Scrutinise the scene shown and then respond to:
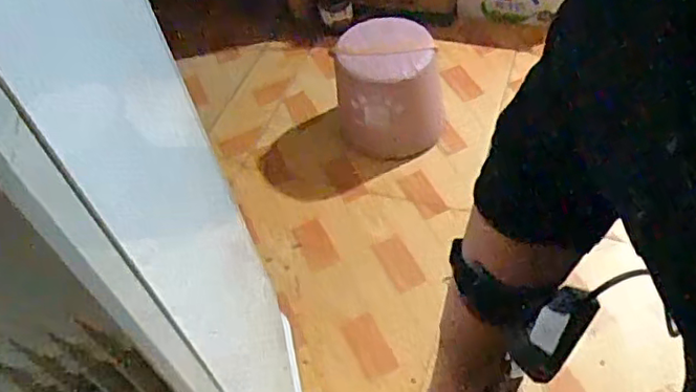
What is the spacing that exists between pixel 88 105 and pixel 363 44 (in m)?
0.661

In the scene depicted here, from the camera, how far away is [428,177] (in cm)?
171.2

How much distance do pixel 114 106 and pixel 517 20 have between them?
4.343 feet

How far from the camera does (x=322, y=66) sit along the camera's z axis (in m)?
2.059

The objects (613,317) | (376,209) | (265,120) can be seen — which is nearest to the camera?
(613,317)

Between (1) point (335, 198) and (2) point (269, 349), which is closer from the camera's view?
(2) point (269, 349)

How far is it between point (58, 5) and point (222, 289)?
2.256 feet

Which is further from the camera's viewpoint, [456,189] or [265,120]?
[265,120]

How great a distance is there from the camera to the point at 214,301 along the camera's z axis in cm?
151.5

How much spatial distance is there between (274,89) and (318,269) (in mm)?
696

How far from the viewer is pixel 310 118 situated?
2.006m

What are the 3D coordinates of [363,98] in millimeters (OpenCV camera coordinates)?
(41, -264, 1722)

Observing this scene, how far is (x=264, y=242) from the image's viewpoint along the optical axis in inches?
63.82

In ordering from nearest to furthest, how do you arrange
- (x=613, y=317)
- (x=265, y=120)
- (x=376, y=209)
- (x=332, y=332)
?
(x=613, y=317) < (x=332, y=332) < (x=376, y=209) < (x=265, y=120)

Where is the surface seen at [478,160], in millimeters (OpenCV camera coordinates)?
(366, -98, 1768)

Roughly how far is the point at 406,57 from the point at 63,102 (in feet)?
2.579

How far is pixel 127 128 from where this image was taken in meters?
1.504

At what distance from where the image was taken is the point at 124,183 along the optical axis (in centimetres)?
152.3

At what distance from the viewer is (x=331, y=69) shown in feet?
6.741

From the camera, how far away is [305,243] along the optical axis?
164.6 cm

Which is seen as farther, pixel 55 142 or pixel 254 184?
pixel 254 184

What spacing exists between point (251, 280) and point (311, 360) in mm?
264

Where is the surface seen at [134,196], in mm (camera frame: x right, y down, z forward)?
(-480, -1, 1522)
